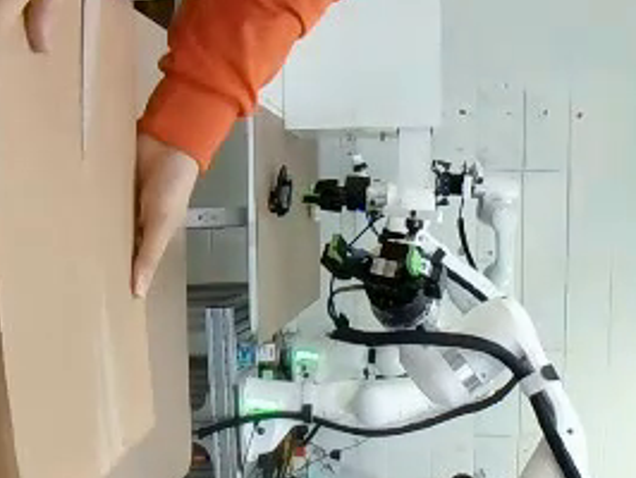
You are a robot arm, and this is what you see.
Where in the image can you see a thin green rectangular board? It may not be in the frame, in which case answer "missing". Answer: missing
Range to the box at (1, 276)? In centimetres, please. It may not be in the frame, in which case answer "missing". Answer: 46 cm
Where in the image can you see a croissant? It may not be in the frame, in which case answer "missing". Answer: missing
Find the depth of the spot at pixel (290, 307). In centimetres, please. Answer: 243 cm
